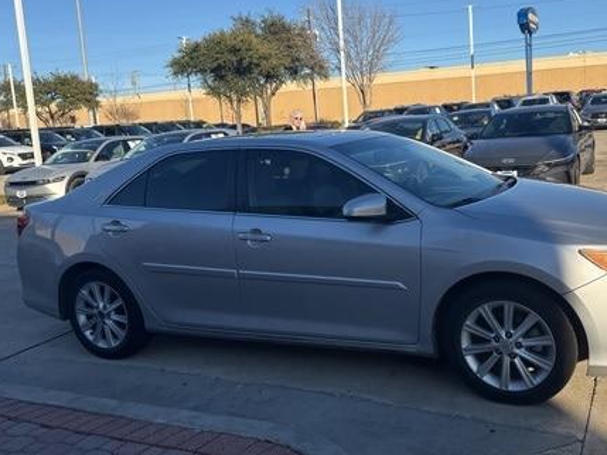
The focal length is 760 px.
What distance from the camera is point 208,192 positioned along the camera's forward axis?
5235mm

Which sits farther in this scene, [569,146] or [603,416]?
[569,146]

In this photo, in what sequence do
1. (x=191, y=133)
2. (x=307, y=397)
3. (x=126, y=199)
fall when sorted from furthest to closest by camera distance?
(x=191, y=133) → (x=126, y=199) → (x=307, y=397)

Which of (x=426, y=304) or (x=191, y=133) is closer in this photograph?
(x=426, y=304)

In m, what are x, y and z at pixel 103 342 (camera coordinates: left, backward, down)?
(1.46, -5.73, 0.85)

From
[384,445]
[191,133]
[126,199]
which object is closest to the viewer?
[384,445]

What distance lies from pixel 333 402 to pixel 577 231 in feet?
5.70

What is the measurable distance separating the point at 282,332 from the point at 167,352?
1.26 m

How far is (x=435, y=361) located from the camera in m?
4.94

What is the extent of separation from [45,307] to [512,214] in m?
3.64

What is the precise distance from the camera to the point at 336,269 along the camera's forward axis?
15.0ft

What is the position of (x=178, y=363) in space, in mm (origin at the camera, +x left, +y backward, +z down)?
(880, -5491, 969)

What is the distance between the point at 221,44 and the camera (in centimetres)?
3936

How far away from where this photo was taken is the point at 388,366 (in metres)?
4.98

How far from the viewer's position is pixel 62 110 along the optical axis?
51.1m

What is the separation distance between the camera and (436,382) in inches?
183

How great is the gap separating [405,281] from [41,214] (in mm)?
3049

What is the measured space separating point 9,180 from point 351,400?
14191mm

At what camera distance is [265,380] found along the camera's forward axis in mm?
4987

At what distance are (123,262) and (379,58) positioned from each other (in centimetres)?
4663

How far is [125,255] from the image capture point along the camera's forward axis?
5418 millimetres

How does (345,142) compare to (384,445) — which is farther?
(345,142)

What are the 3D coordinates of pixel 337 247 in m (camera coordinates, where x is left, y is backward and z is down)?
(-0.20, -4.55, 0.12)
